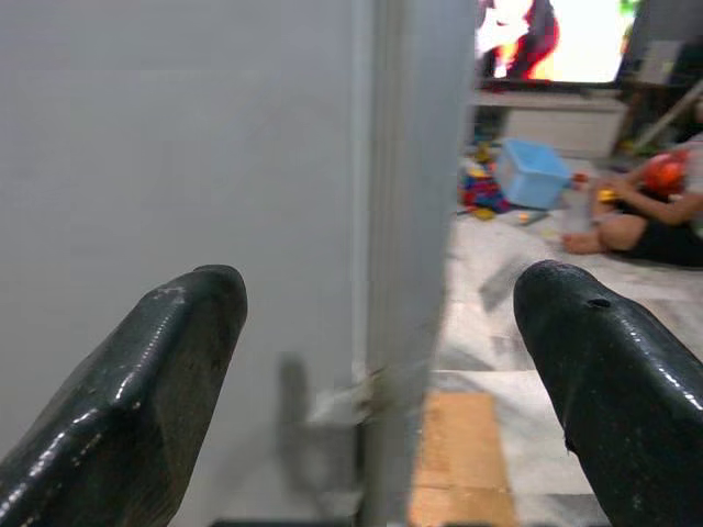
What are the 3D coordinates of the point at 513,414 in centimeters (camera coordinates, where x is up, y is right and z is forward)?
(-34.5, 37.1, 103.7)

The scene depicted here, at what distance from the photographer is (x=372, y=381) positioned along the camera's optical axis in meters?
0.264

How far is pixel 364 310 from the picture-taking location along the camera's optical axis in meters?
0.232

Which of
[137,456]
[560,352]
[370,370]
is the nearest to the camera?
[137,456]

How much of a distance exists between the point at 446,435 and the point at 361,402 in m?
0.793

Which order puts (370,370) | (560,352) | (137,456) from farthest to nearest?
(370,370) → (560,352) → (137,456)

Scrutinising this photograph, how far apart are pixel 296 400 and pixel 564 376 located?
21.6 cm

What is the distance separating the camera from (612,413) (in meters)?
0.068

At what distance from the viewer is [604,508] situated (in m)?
0.072

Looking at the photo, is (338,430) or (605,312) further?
(338,430)

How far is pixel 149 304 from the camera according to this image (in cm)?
7.5

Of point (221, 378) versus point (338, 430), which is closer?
point (221, 378)

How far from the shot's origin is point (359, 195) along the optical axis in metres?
0.197

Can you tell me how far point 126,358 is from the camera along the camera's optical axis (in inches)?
2.50

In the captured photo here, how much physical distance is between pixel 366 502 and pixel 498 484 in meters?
0.665

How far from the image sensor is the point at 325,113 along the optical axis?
6.86 inches

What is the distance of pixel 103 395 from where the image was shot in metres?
0.059

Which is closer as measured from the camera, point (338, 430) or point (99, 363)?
point (99, 363)

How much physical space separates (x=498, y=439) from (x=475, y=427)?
0.177 ft

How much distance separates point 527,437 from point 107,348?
108.0 centimetres

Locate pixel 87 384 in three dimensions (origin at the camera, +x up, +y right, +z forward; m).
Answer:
(-0.016, -0.036, 0.060)

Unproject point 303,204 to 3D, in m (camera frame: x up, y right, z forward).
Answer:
(0.027, -0.022, 0.196)
